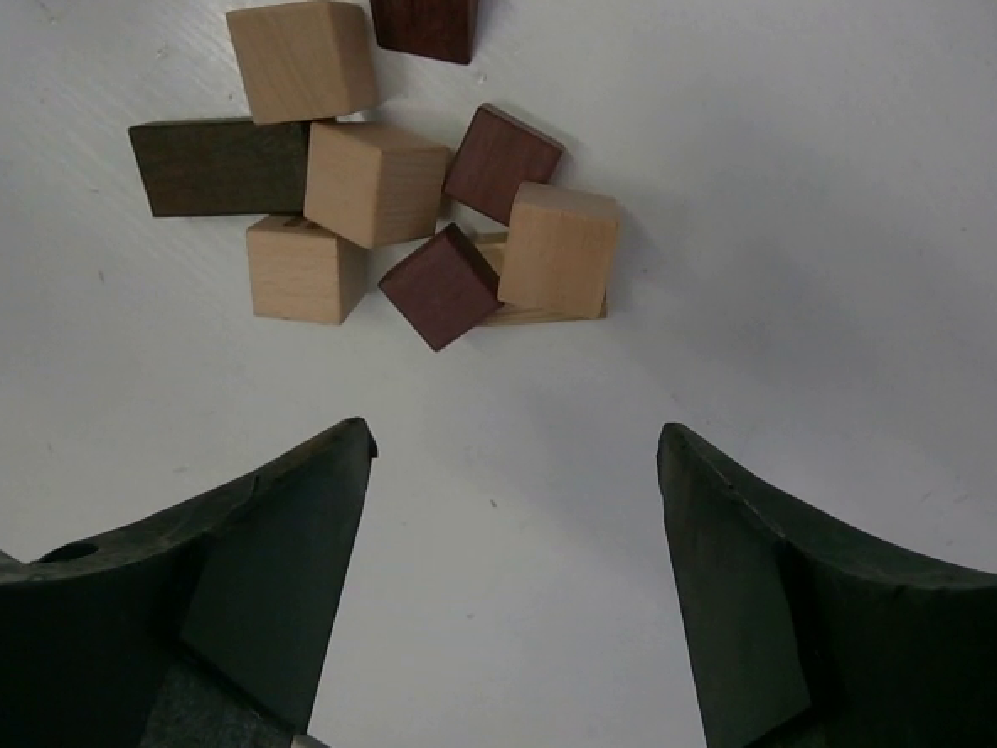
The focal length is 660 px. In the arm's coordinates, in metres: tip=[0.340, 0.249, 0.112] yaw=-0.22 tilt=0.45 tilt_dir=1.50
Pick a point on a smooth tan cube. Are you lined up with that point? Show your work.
Smooth tan cube: at (303, 53)
Spot straight below the gripper: (543, 289)
Offset right in the picture ≈ -0.065 m
Offset up in the picture ≈ 0.079 m
Picture right, in the arm's axes = (cos(yaw), sin(yaw)) = (cos(-0.22), sin(-0.22)) = (0.976, -0.218)
Picture up, in the arm's axes = (-sin(yaw), cos(yaw)) = (0.218, 0.976)
Move = offset right × picture right + offset up × picture up = -0.065 × (0.976, -0.218) + 0.079 × (0.218, 0.976) = (-0.046, 0.091) m
Goal = tip + move = (0.340, 0.249) + (-0.046, 0.091) = (0.294, 0.340) m
Length of the move = √((-0.046)² + 0.091²) = 0.102 m
Lined up (within 0.02 m)? 0.102 ≥ 0.02, so no
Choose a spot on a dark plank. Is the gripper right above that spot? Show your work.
Dark plank: at (213, 167)
Spot straight below the gripper: (543, 289)
Offset right in the picture ≈ -0.106 m
Offset up in the picture ≈ 0.045 m
Picture right, in the arm's axes = (cos(yaw), sin(yaw)) = (cos(-0.22), sin(-0.22)) = (0.976, -0.218)
Picture up, in the arm's axes = (-sin(yaw), cos(yaw)) = (0.218, 0.976)
Move = offset right × picture right + offset up × picture up = -0.106 × (0.976, -0.218) + 0.045 × (0.218, 0.976) = (-0.094, 0.067) m
Goal = tip + move = (0.340, 0.249) + (-0.094, 0.067) = (0.246, 0.316) m
Length of the move = √((-0.094)² + 0.067²) = 0.115 m
Lined up (within 0.02 m)? 0.115 ≥ 0.02, so no
